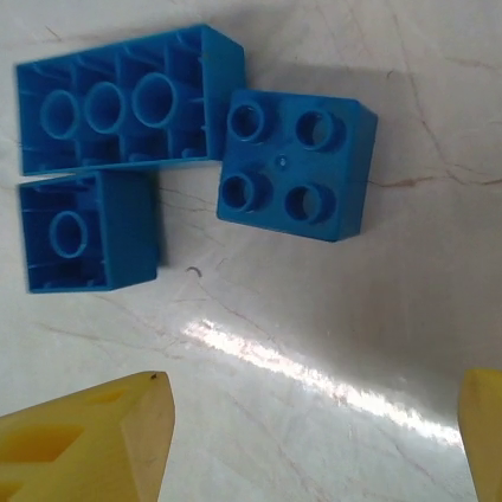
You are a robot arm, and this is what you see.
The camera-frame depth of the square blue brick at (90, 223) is 0.126 m.
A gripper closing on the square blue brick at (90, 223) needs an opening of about 0.037 m.
